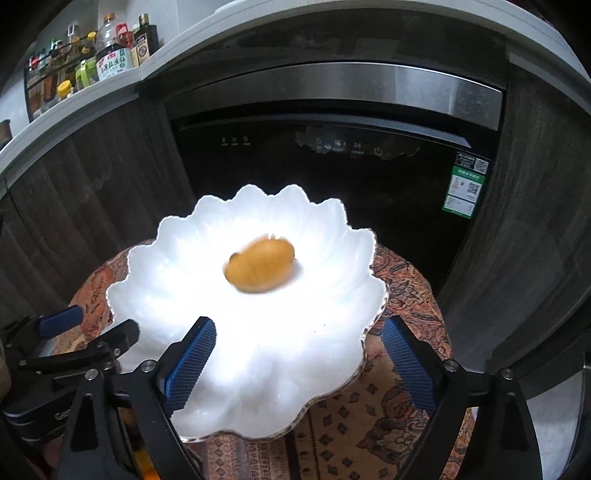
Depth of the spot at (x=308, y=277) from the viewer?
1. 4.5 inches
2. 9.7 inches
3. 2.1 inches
2.

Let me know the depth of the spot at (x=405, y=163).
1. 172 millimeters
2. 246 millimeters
2.

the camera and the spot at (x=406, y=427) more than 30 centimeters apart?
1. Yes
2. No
2.

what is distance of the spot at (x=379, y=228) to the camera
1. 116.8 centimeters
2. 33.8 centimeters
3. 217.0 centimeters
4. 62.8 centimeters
2.

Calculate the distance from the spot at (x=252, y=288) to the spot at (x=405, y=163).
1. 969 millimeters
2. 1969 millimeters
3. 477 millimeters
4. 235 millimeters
4.

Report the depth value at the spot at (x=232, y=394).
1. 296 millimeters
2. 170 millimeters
2.

